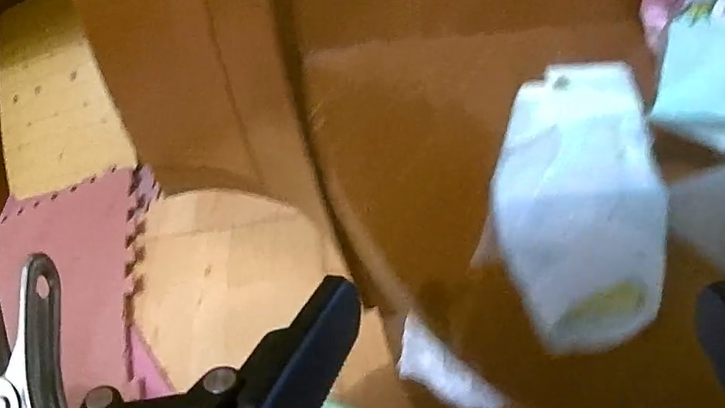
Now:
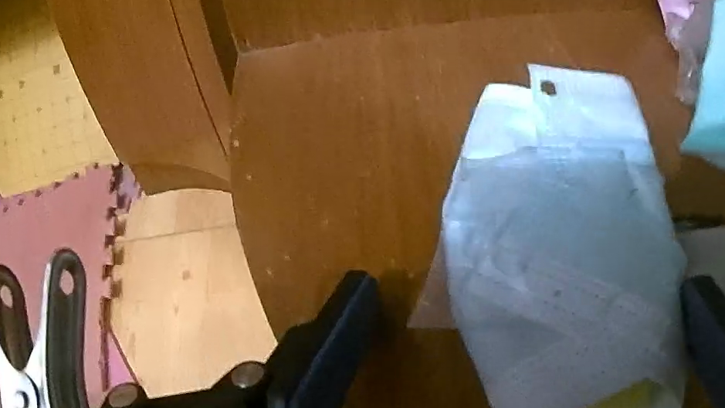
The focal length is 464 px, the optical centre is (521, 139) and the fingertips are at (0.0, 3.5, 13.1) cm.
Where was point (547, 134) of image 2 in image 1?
[562, 116]
